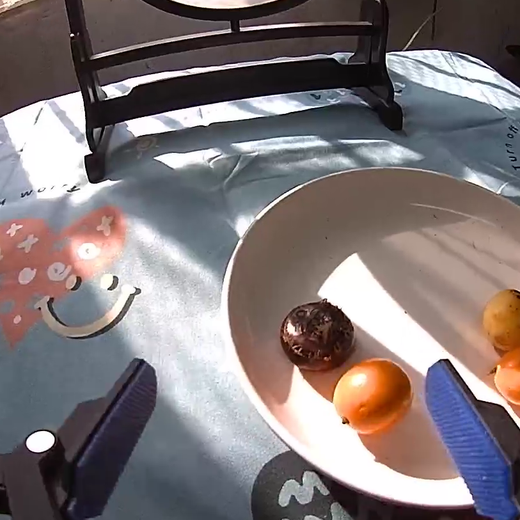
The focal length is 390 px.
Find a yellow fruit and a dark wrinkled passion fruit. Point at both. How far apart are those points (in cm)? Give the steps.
Yellow fruit: at (511, 320), depth ≈ 20.5 cm
Dark wrinkled passion fruit: at (315, 333), depth ≈ 21.1 cm
Difference in the image plane ≈ 11.8 cm
Depth difference = 21.1 - 20.5 = 0.6 cm
Distance = √(difference in the image plane² + depth difference²) = √(11.8² + 0.6²) = 11.8 cm
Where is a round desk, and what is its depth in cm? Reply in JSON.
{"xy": [173, 490], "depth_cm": 17.3}
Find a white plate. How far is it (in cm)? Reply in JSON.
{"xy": [417, 208], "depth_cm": 31.0}
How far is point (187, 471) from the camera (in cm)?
18.1
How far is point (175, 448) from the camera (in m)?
0.19
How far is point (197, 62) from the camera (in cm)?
88.0
